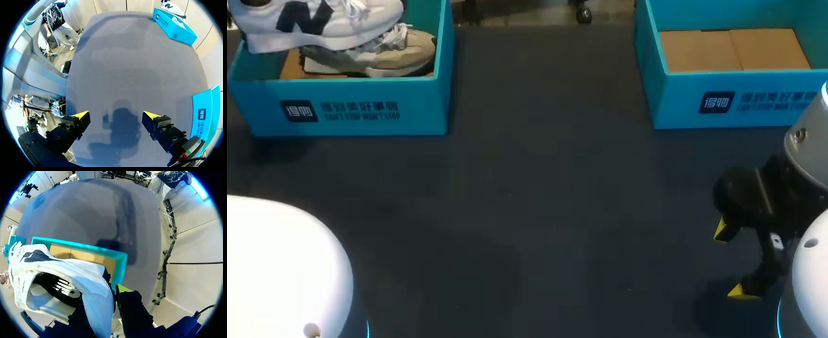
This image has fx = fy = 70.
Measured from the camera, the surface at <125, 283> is 32 cm away.
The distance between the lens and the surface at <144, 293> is 32 cm.
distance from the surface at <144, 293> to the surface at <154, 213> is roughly 49 cm
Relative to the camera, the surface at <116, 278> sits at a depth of 23 cm.
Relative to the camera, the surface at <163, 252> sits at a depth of 113 cm.
